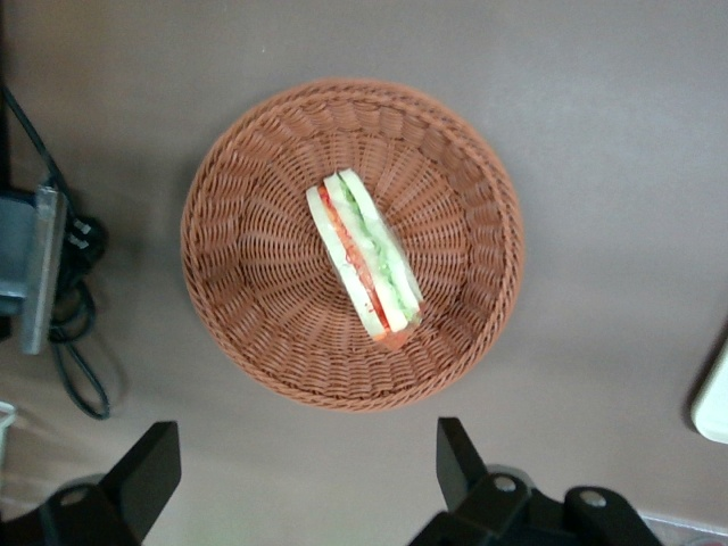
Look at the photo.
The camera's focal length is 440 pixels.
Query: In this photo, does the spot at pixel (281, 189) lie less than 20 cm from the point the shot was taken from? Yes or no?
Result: no
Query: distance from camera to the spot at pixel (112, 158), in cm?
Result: 41.6 cm
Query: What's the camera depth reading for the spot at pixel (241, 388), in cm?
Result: 48.7 cm
